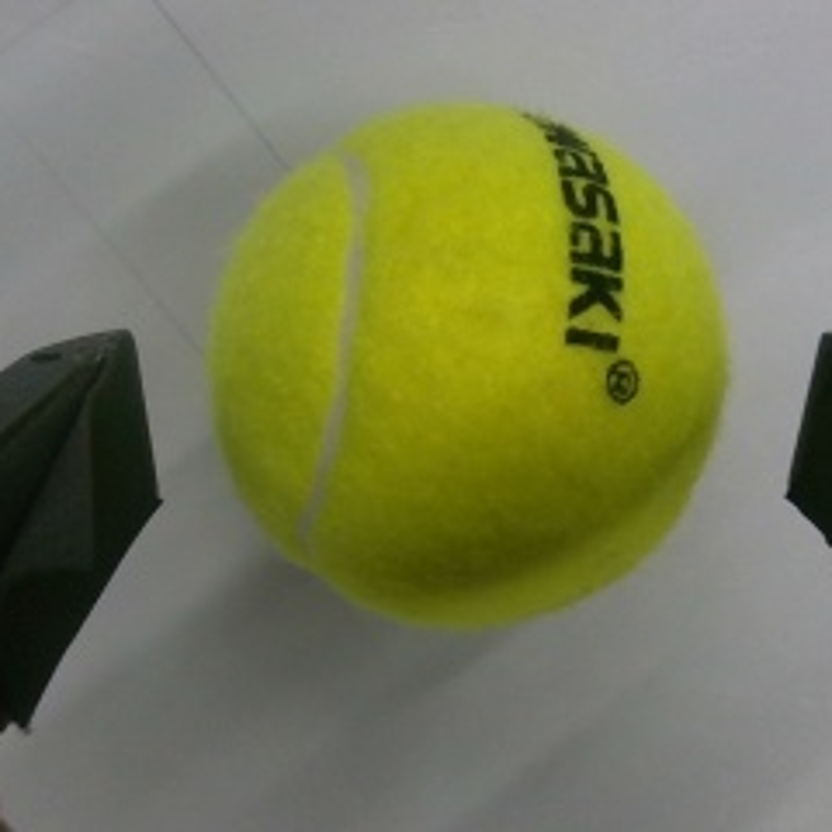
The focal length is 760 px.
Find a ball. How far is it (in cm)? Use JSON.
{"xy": [469, 355], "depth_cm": 7.2}
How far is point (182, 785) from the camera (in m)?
0.136
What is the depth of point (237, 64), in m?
0.123
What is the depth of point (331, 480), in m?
0.075
